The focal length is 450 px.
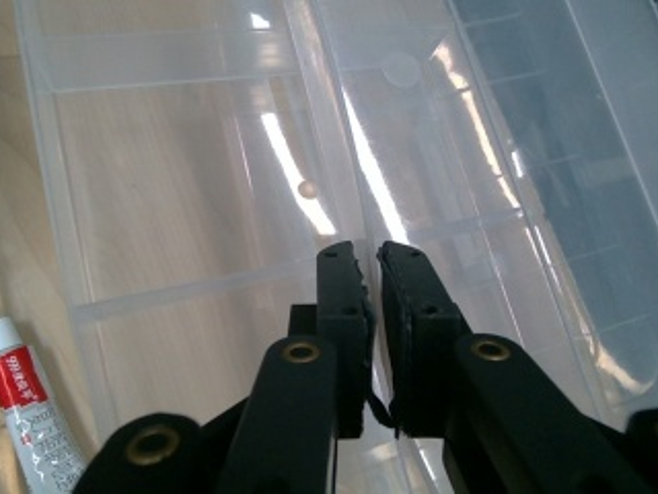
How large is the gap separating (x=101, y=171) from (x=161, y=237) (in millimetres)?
55

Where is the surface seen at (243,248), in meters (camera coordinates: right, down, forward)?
(-0.054, 0.001, 0.284)

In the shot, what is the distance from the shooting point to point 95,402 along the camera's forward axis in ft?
0.787

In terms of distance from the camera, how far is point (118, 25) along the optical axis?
0.296 m

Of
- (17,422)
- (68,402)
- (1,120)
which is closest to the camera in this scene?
(17,422)

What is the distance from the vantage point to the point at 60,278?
0.824 feet

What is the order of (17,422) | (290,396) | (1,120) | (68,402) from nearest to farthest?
1. (290,396)
2. (17,422)
3. (68,402)
4. (1,120)

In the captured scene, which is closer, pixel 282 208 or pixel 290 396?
pixel 290 396

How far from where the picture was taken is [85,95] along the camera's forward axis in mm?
281

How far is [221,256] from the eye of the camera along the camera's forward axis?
0.279 meters

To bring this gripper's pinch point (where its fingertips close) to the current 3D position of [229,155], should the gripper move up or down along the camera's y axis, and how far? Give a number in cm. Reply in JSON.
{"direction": "up", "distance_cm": 6.7}

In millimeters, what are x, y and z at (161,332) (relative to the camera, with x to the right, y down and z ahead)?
(-97, 50, 260)

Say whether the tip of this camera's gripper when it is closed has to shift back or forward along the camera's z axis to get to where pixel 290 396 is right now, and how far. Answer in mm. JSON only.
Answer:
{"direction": "back", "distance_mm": 47}

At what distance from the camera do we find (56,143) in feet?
0.881

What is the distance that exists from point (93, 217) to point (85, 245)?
0.018m

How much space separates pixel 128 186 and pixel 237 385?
13.9 cm

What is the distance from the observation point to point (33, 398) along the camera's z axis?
217mm

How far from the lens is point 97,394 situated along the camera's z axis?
242 mm

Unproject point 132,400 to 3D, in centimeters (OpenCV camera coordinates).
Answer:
(-10.9, 8.5, 24.7)

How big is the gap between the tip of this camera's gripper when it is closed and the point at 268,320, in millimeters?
175

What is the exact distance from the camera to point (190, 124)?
0.294 m

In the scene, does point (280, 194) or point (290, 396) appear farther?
point (280, 194)

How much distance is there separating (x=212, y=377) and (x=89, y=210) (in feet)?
0.405

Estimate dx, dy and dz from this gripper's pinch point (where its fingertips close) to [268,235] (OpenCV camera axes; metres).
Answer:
(-0.048, -0.014, 0.177)

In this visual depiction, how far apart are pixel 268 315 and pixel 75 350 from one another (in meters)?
0.108

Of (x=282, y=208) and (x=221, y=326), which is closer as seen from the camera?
(x=221, y=326)
